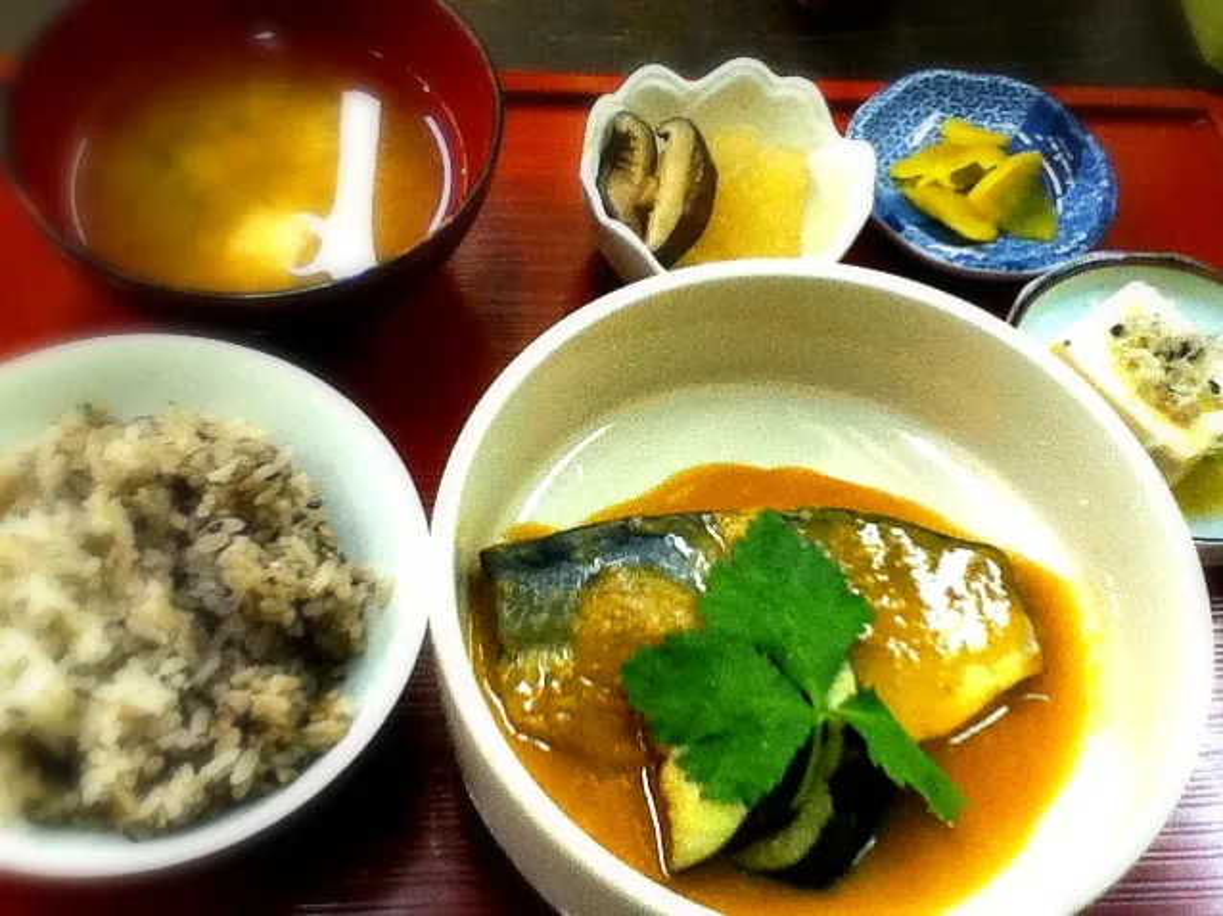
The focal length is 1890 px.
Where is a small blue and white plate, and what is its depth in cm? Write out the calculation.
Location: (1028, 131)
Edge pixels: (857, 110), (1110, 223)
Size in pixels = √((1110 - 857)² + (223 - 110)²) = 277 px
True size ≈ 8.8 cm
Distance from the camera = focal length · true size / size in pixels = 1890 · 8.8 / 277 = 60.0 cm
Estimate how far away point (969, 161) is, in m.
0.588
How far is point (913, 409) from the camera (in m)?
0.515
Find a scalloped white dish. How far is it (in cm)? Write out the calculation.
Location: (773, 127)
Edge pixels: (585, 135), (873, 165)
Size in pixels = √((873 - 585)² + (165 - 135)²) = 290 px
True size ≈ 8.8 cm
Distance from the camera = focal length · true size / size in pixels = 1890 · 8.8 / 290 = 57.4 cm
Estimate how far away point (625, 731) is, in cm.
44.5
